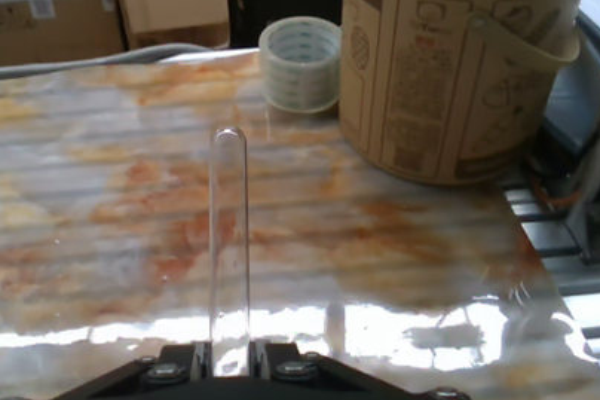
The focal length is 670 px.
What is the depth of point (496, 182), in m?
0.650
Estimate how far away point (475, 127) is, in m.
0.588
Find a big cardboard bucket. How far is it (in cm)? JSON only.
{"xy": [461, 46], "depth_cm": 52.7}
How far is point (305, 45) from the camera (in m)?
0.759
